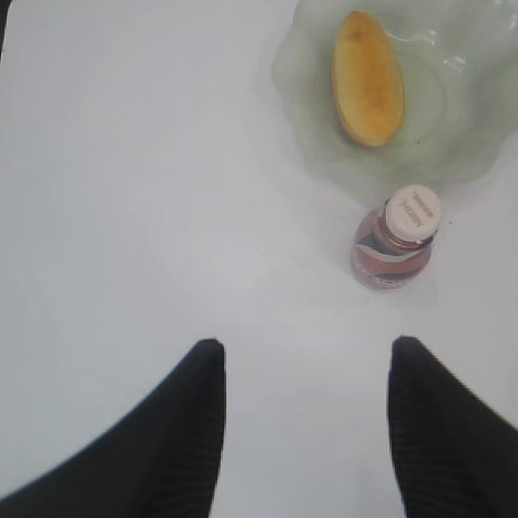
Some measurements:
Operator: From the jaws, how far left or right is the bread at 366,77? I need it in millimetres. Use signs: + is left.
Robot: -52
Operator: With 660 mm more along my pointing direction, would I still be short of the bread at 366,77? Yes or no?
Robot: No
Operator: In the gripper's own coordinates, how far up or down is the bread at 366,77 from its approach axis? I need it in millimetres. Count down as positive.
Robot: -32
